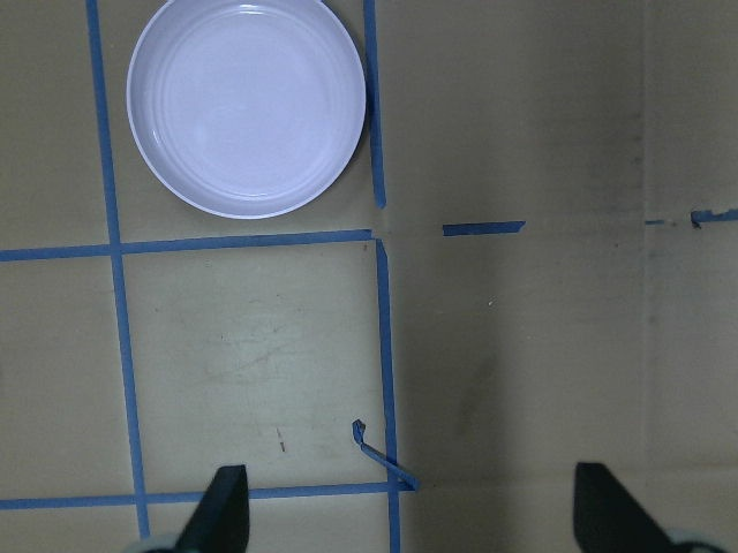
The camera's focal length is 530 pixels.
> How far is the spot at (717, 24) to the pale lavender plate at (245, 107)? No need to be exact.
approx. 0.42 metres
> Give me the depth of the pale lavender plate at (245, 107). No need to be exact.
approx. 0.46 metres
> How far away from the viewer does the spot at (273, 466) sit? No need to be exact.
approx. 0.50 metres
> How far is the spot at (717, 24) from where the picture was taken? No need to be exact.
approx. 0.46 metres
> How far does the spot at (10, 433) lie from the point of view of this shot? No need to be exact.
approx. 0.50 metres
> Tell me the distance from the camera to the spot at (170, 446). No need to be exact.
approx. 0.50 metres
